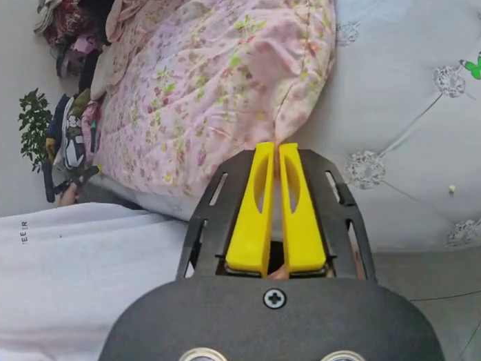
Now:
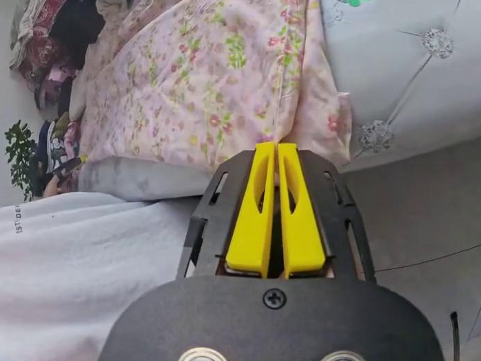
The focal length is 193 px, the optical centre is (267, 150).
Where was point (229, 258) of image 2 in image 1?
on the gripper
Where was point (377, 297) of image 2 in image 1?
on the gripper
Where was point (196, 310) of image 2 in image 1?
on the gripper
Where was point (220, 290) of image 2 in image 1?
on the gripper
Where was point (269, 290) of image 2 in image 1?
on the gripper
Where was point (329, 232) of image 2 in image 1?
on the gripper
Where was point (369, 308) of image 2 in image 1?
on the gripper
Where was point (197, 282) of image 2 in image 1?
on the gripper
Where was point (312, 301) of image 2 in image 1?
on the gripper
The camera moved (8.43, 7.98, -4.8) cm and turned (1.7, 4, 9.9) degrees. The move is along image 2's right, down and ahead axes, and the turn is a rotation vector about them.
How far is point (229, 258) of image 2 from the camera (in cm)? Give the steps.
Match in image 1: it moves with the camera, so can't triangulate
Depth ~ 6.0 cm
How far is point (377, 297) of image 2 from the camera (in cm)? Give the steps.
Match in image 1: it moves with the camera, so can't triangulate
Depth ~ 4.2 cm
